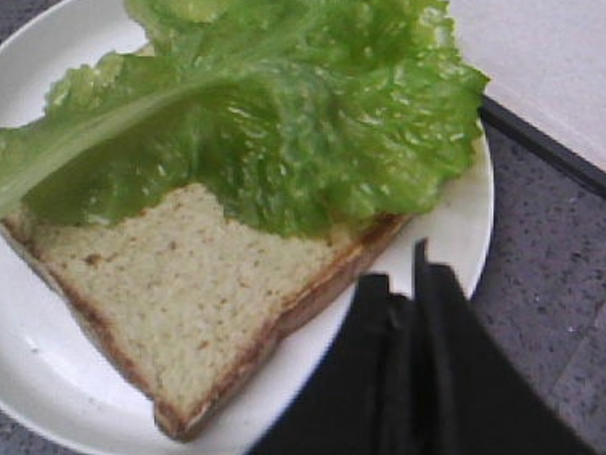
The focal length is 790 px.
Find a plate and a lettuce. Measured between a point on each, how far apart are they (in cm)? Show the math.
Plate: pixel (7, 330), depth ≈ 24.3 cm
Lettuce: pixel (319, 102), depth ≈ 24.4 cm
Offset in the image plane ≈ 11.7 cm
Depth offset = 24.4 − 24.3 = 0.1 cm
Straight-line distance = √(offset in the image plane² + depth offset²) = √(11.7² + 0.1²) = 11.7 cm
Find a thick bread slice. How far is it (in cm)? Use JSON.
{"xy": [182, 293], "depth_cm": 23.5}
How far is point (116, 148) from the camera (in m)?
0.24
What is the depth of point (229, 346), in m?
0.23
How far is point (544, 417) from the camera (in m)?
0.08
